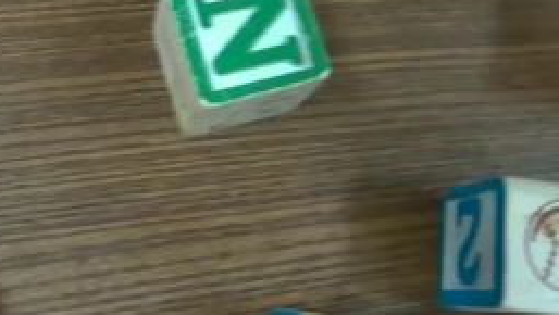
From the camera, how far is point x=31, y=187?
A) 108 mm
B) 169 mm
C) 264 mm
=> B
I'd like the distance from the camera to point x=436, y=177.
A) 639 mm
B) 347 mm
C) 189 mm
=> C
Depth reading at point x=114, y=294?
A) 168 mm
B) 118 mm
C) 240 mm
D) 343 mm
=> A
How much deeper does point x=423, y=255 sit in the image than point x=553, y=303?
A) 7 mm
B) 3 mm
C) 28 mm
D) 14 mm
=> C
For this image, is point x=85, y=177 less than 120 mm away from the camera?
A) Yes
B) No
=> B
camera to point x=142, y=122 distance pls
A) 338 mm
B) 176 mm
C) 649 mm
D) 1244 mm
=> B
